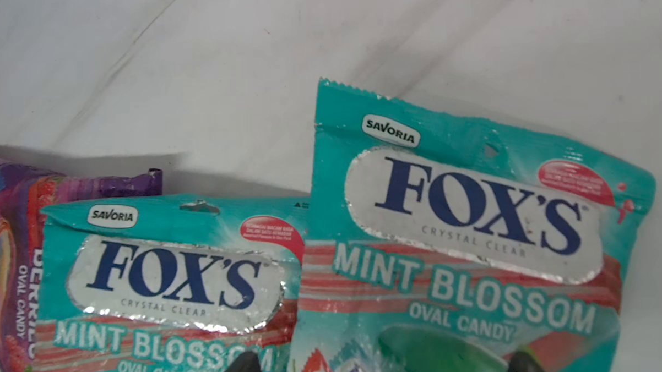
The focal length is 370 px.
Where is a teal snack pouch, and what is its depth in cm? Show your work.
Location: (477, 222)
Endpoints: (300, 286), (612, 360)
Apparent size = √((612 − 300)² + (360 − 286)²) = 321 px
Actual size ≈ 11.7 cm
Distance from the camera = focal length × actual size / apparent size = 370 × 11.7 / 321 = 13.5 cm
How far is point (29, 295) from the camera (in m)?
0.186
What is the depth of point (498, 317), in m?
0.130
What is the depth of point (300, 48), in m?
0.186
